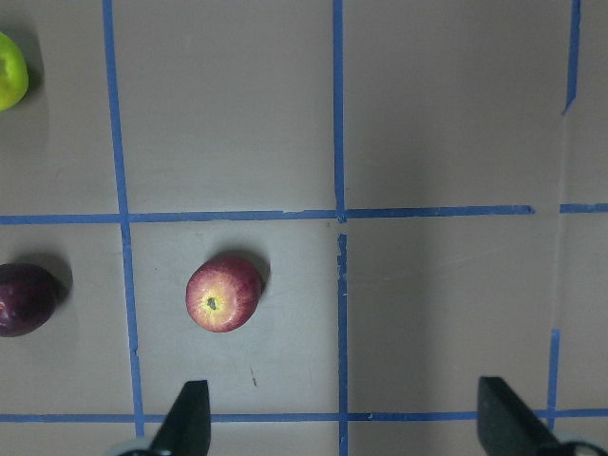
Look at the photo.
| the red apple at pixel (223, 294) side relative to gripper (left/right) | Left |
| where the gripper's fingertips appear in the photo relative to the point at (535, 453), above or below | Above |
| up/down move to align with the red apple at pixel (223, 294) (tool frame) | Down: 3.7 cm |
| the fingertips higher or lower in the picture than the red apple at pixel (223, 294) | Lower |
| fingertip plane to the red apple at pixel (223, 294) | 27.0 cm |
